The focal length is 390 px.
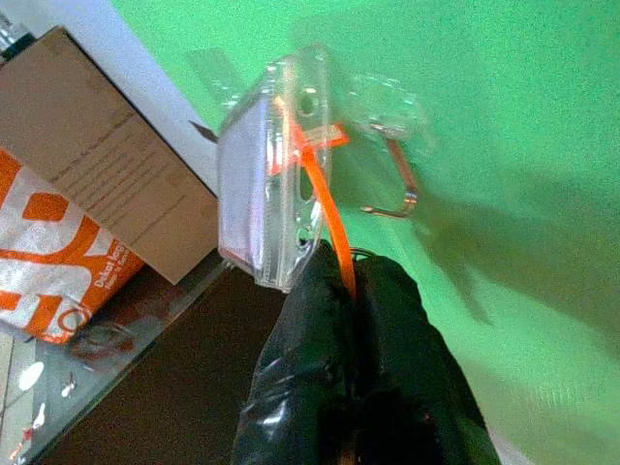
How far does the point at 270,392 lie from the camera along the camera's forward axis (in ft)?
0.198

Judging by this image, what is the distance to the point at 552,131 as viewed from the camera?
6.5 centimetres

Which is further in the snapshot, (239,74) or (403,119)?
(239,74)

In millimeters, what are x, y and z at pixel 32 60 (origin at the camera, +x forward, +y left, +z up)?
(501, 354, 216)

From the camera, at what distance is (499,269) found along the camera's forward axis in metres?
0.103

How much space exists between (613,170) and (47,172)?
0.644 metres

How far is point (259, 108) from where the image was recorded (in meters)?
0.105

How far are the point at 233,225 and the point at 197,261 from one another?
1.999ft

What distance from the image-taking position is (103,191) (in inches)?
23.29

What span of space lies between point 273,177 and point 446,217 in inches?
1.81

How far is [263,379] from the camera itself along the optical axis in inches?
2.48

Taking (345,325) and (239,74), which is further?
(239,74)

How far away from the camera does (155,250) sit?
66.7 centimetres

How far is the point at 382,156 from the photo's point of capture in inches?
4.05

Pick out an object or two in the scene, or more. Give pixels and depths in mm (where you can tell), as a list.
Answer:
- bare metal hook (404, 170): 99 mm
- orange strap (333, 221)

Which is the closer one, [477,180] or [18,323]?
[477,180]

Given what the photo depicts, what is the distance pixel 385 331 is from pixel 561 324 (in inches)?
2.68

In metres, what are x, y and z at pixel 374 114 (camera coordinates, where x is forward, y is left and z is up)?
(0.093, -0.016, 0.027)
